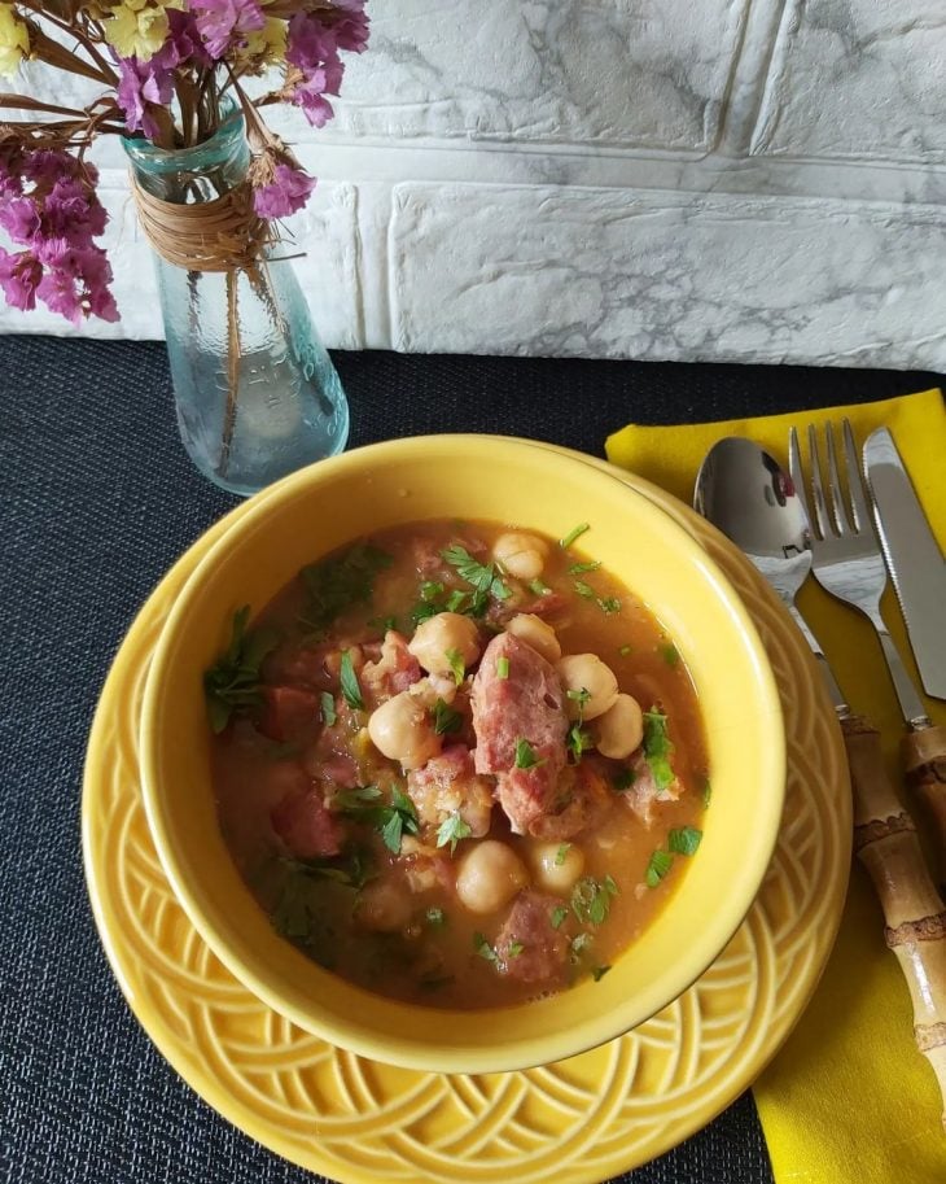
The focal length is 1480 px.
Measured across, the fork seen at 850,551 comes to 22 millimetres.
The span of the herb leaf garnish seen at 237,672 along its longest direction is 36 millimetres.
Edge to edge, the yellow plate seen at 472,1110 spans 191 millimetres.
